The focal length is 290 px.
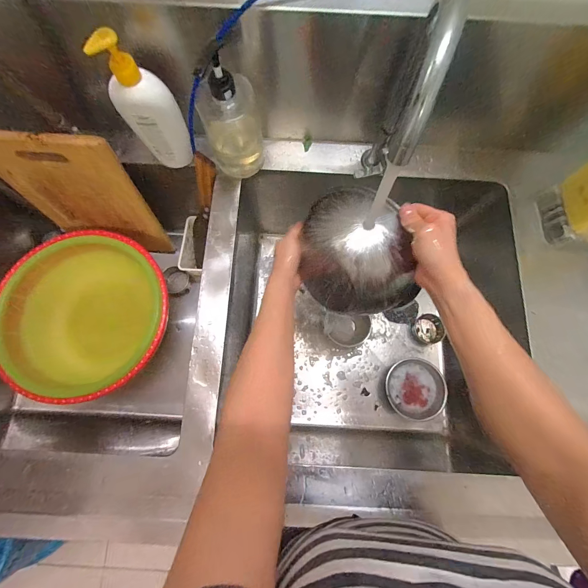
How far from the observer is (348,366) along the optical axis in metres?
0.724

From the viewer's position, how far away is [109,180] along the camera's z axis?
1.818 ft

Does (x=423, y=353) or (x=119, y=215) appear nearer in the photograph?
(x=119, y=215)

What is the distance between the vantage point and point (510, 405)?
291 mm

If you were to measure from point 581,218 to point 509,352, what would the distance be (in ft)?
1.139

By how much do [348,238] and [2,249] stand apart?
0.828 meters

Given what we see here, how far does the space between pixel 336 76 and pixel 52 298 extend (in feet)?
2.797

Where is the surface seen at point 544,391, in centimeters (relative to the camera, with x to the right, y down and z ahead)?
(24.2, 9.4, 28.2)

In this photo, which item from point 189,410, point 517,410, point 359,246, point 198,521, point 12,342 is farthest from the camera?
point 12,342

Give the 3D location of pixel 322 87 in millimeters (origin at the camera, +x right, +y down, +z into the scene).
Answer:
(69, -500, 703)

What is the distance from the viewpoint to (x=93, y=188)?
23.06 inches

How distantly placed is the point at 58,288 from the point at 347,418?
0.766 metres

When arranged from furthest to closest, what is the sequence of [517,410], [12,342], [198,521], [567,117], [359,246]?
1. [12,342]
2. [567,117]
3. [359,246]
4. [517,410]
5. [198,521]

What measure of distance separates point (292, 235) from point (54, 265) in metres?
0.629

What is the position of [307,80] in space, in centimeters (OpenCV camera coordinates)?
(3.3, -51.2, 69.8)

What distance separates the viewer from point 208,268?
50.2 centimetres

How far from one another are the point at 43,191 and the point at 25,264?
169mm

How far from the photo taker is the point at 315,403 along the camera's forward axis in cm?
70.0

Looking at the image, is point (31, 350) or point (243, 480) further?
point (31, 350)

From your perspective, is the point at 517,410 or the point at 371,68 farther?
the point at 371,68

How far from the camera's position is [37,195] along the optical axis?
24.86 inches

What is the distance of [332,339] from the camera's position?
742 mm

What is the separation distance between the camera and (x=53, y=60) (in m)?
0.475
